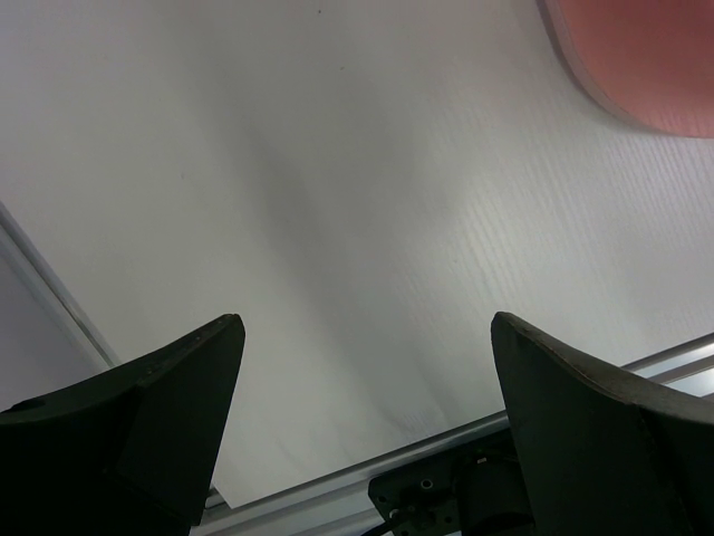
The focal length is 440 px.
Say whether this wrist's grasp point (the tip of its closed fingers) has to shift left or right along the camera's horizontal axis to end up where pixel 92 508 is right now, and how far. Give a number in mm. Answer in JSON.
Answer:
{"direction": "left", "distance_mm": 46}

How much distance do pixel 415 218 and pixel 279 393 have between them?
0.174 metres

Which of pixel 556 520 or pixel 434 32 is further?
pixel 434 32

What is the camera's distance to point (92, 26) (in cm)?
26.9

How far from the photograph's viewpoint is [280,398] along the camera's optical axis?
0.344 metres

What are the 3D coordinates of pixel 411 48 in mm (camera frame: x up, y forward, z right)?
(130, 255, 29)

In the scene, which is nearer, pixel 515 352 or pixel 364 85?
pixel 515 352

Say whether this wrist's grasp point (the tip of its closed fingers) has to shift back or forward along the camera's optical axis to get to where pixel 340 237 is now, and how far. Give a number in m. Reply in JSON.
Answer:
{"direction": "forward", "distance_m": 0.148}

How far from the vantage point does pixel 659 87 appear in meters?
0.230

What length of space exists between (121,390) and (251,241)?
22.8 centimetres

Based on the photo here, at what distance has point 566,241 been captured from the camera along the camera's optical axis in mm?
283

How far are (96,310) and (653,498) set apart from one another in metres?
0.370

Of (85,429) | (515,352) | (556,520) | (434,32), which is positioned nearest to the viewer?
(85,429)

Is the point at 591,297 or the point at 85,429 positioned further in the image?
the point at 591,297

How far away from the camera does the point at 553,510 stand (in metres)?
0.100

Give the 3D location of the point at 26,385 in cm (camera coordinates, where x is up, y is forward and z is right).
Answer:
(-9.7, 35.7, -27.9)

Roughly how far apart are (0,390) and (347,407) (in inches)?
10.82

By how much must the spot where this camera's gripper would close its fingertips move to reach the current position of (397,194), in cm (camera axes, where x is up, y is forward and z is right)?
(6.7, 13.4, 2.2)

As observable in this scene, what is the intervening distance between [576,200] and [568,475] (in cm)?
22.1

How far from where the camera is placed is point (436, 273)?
0.298 meters

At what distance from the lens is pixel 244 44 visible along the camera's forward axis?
0.264 m

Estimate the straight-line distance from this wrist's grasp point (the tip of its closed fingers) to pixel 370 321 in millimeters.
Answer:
166

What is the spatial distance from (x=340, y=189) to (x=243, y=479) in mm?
266

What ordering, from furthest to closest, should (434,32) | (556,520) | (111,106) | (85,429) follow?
1. (111,106)
2. (434,32)
3. (556,520)
4. (85,429)

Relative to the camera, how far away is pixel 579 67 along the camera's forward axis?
9.28 inches

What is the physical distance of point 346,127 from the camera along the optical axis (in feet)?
0.898

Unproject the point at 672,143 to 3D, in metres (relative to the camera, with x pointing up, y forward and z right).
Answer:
(0.075, 0.258, 0.186)
